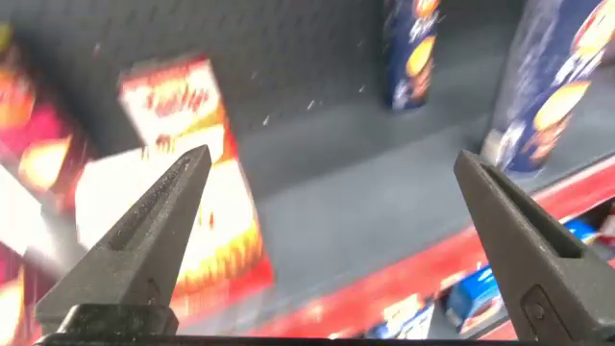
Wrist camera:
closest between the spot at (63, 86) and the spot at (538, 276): The spot at (538, 276)
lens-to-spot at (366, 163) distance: 386 millimetres
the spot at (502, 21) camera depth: 561 millimetres
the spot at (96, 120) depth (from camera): 370 millimetres
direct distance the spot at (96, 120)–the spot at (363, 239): 339 millimetres
